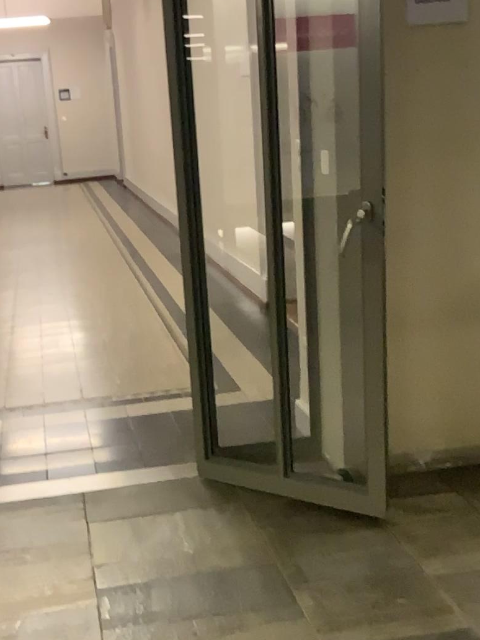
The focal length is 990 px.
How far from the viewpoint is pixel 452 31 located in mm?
3515

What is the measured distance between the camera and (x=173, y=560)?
321 centimetres

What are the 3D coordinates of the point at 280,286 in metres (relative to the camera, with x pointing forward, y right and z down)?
(3.47, 0.14, -0.11)

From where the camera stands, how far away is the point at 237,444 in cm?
405

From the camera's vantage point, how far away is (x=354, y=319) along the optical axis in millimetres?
3615

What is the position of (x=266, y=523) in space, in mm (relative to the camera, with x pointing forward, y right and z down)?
(3470, 93, 720)

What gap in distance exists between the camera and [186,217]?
11.8 feet

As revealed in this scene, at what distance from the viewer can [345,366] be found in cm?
366

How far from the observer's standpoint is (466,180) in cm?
363

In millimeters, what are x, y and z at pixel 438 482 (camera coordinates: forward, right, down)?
(3788, 754, 618)

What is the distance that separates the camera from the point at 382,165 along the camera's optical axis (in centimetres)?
355

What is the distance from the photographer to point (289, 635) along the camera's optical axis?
2.72m
